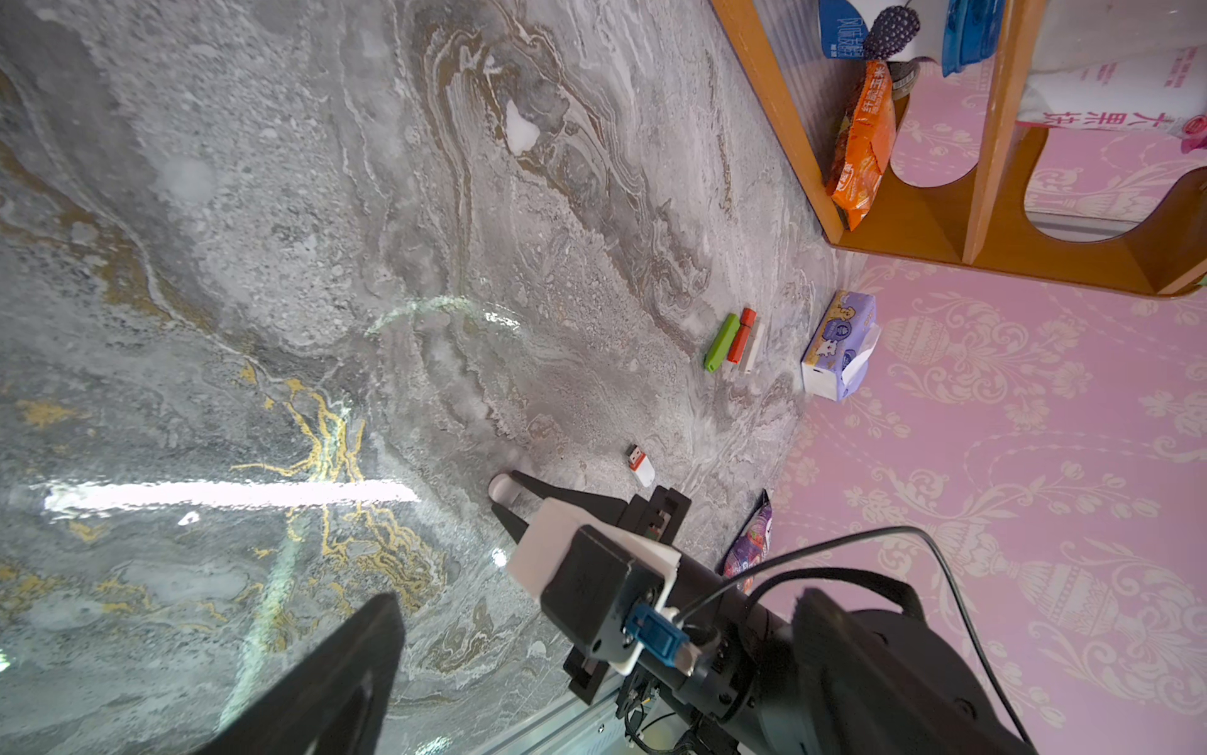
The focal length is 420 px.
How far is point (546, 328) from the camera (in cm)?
25.3
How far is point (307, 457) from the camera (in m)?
0.177
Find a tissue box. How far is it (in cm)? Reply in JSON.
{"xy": [844, 339], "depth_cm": 62.8}
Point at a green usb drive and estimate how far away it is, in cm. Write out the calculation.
Pixel: (727, 334)
Edges: (708, 370), (737, 316)
Size in the image = √((737 - 708)² + (370 - 316)²) = 61 px
Real size ≈ 6.1 cm
Distance = focal length × real size / size in the image = 420 × 6.1 / 61 = 42.0 cm
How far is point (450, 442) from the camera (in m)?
0.227
